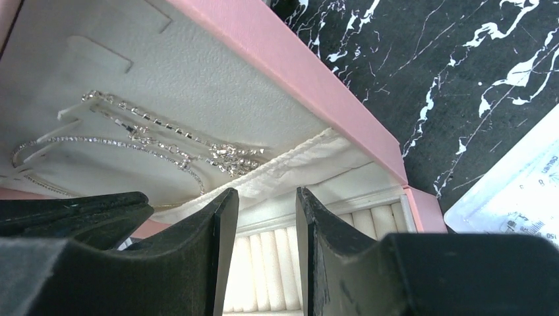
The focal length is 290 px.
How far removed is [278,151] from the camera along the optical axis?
0.152 metres

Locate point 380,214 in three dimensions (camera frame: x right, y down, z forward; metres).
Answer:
(0.063, 0.033, 0.179)

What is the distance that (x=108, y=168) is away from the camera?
16.8 cm

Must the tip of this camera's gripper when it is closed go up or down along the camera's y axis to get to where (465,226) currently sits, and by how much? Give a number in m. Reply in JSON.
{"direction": "down", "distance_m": 0.029}

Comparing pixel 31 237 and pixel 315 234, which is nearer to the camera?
pixel 315 234

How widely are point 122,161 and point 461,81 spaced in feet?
0.815

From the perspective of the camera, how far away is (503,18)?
212 millimetres

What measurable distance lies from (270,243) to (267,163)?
0.316 ft

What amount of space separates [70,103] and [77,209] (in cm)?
6.0

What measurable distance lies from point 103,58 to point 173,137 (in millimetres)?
50

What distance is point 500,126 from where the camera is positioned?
0.202 metres

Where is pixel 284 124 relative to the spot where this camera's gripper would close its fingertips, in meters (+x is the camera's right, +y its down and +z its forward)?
(0.010, -0.034, -0.019)

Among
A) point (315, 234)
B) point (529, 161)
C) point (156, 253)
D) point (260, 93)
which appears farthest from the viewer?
point (529, 161)

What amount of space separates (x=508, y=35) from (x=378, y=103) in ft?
0.338

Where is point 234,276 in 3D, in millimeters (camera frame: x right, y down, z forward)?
(-40, 100, 247)

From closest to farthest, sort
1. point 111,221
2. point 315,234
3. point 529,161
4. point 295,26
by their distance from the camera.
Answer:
1. point 315,234
2. point 111,221
3. point 529,161
4. point 295,26

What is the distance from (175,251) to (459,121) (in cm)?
22.9

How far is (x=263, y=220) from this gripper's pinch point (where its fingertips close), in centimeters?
8.3

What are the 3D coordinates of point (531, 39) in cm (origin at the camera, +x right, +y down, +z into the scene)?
(17.7, -8.6, 20.0)

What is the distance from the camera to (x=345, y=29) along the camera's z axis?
30.0cm

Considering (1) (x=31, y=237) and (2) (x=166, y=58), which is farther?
(1) (x=31, y=237)

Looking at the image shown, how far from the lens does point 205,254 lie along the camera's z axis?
8.6 cm

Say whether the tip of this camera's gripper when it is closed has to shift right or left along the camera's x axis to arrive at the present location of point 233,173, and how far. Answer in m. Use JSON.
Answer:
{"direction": "left", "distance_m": 0.021}

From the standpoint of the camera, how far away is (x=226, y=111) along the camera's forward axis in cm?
12.2

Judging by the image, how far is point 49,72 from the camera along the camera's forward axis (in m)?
0.100

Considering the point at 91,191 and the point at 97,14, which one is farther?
the point at 91,191

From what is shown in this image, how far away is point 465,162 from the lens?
212 mm
